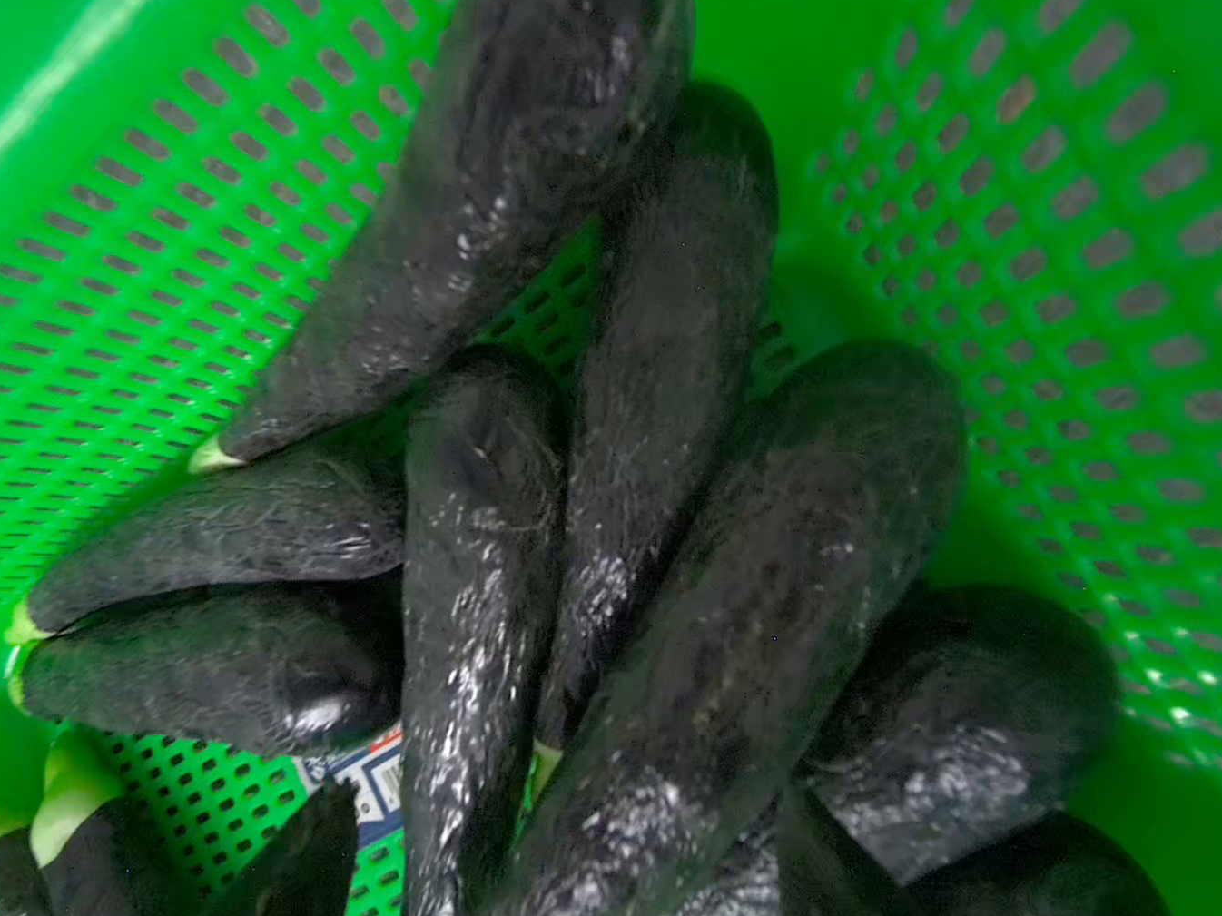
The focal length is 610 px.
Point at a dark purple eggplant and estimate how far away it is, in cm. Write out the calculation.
Pixel: (691, 226)
Edge pixels: (576, 417), (725, 441)
Apparent span = √((725 - 576)² + (441 - 417)²) = 151 px
True span ≈ 2.8 cm
Depth = focal length · true span / apparent span = 610 · 2.8 / 151 = 11.3 cm
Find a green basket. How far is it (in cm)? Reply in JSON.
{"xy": [1127, 142], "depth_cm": 7.7}
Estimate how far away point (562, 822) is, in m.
0.102
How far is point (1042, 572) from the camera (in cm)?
12.7
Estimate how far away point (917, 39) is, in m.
0.096
